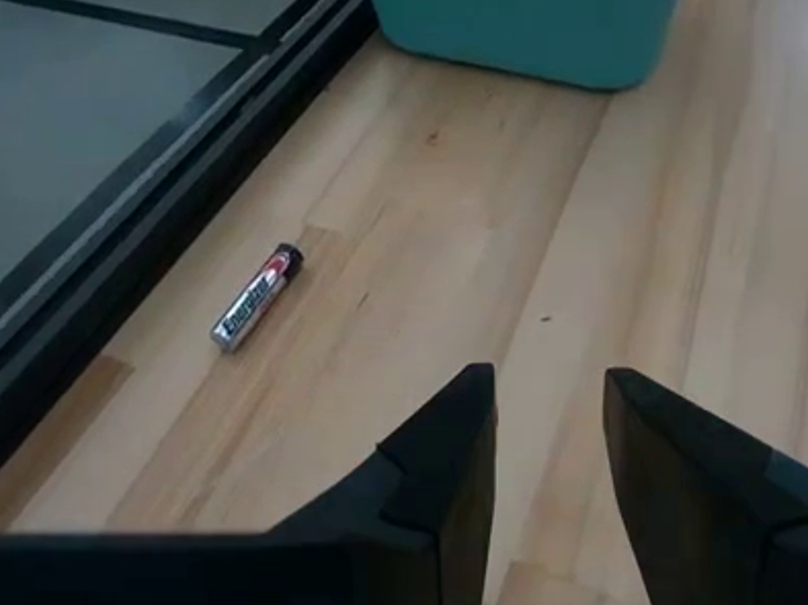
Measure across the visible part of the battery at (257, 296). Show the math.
Physical size ~ 4.4 cm
Endpoints: (218, 346), (296, 248)
Size in the image = sqrt((296 - 218)**2 + (346 - 248)**2) = 125 px
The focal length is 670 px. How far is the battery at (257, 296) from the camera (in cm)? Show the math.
Distance from the camera = focal length * physical size / size in the image = 670 * 4.4 / 125 = 23.6 cm
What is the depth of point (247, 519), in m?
0.188
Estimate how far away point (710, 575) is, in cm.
6.8
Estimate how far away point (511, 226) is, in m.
0.255
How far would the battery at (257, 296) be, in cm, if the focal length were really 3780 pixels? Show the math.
Distance from the camera = focal length * physical size / size in the image = 3780 * 4.4 / 125 = 133.1 cm
